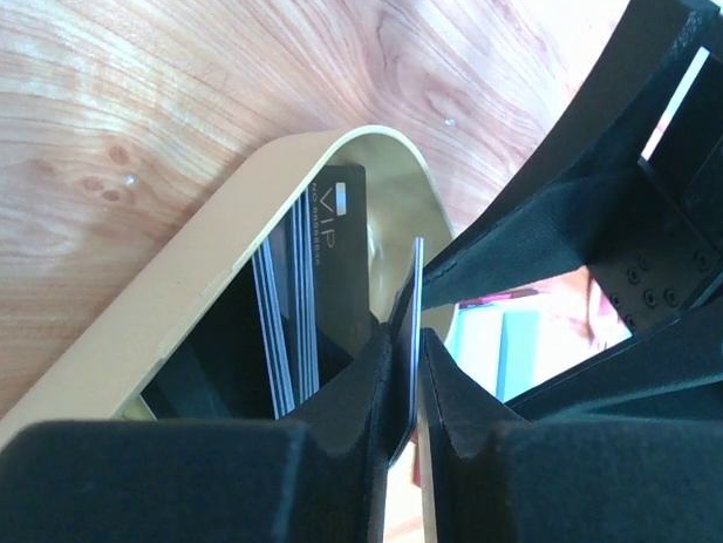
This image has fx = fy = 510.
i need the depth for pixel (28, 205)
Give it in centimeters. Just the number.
13.1
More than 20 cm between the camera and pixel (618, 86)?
No.
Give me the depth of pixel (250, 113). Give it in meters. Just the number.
0.176
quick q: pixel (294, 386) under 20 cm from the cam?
Yes.
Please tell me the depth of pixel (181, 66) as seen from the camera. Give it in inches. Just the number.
6.1
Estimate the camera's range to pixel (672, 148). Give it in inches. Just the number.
5.7
